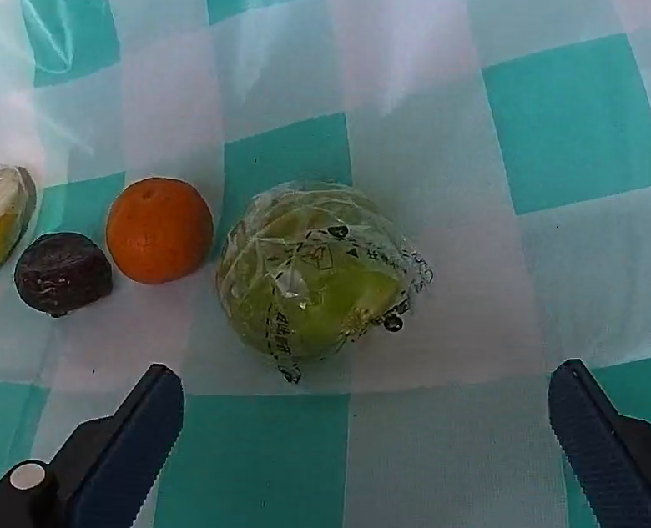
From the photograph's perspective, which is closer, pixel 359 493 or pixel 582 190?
pixel 359 493

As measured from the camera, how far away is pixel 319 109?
0.676 feet

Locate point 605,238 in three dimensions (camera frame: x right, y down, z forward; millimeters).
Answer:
(90, -7, 149)

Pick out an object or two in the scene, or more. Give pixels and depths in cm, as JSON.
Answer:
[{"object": "wrapped green fruit", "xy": [316, 282], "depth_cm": 14.0}, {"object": "dark wrinkled fruit", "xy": [63, 275], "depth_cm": 18.3}]

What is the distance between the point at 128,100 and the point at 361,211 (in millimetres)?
152

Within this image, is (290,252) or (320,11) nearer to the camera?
(290,252)

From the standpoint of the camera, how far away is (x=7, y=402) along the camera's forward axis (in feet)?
0.57

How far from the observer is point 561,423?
0.10 meters

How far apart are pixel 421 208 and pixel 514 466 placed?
9.4 centimetres

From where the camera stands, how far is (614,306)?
13.9 centimetres

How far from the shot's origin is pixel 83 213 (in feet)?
0.77

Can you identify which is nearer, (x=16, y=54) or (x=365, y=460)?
(x=365, y=460)

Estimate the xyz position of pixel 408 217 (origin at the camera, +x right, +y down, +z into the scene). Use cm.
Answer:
(2.9, -1.6, 17.9)

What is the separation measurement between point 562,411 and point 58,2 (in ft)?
0.94

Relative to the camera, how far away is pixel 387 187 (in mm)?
187

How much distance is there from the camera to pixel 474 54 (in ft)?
0.58

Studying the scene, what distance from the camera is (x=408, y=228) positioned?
0.18m

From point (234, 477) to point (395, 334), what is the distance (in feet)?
0.21
